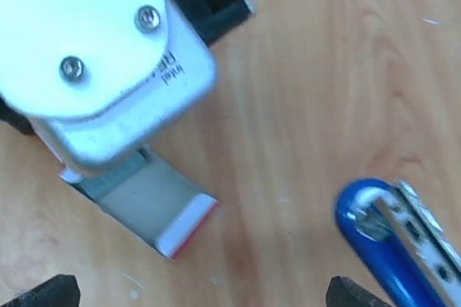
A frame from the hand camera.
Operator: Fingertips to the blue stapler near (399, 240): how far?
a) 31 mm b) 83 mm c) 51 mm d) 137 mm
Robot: d)
